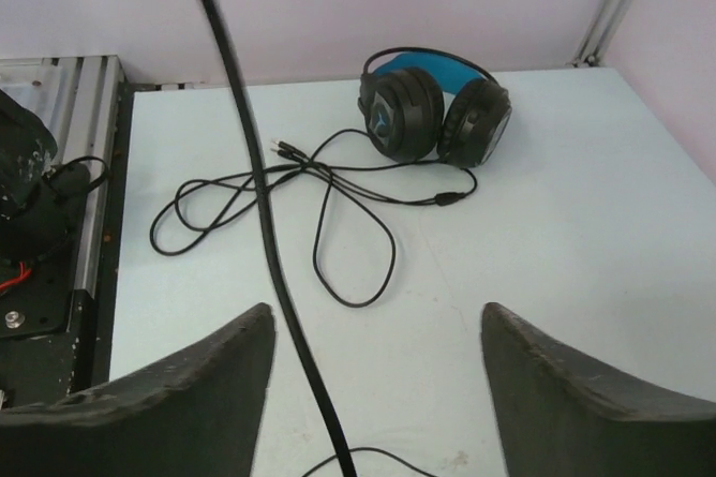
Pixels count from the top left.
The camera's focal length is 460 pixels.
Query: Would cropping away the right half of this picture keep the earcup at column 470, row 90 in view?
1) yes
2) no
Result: 2)
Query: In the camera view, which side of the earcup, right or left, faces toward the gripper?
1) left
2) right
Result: 1)
